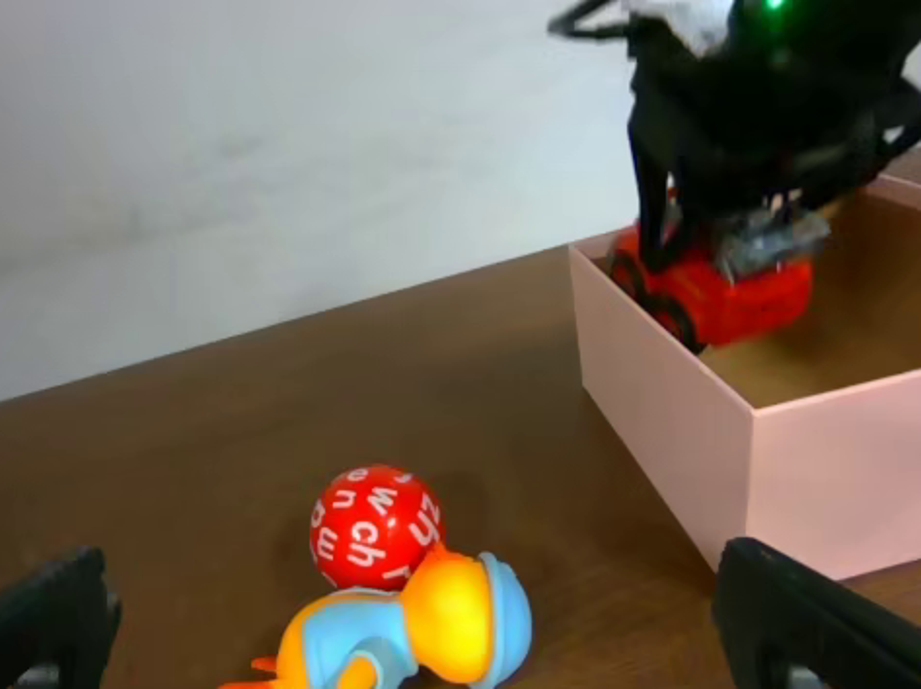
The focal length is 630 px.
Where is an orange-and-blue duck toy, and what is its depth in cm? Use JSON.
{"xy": [450, 625], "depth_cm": 24.5}
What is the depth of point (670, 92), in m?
0.253
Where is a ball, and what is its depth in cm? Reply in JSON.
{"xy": [376, 526], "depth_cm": 28.7}
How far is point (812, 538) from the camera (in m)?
0.254
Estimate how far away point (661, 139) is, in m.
0.263
